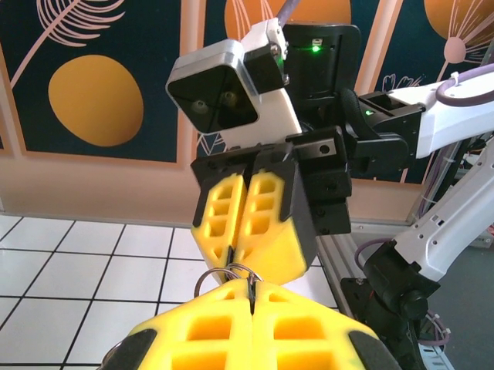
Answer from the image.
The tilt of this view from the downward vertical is 61°.
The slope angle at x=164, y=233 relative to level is 0°.
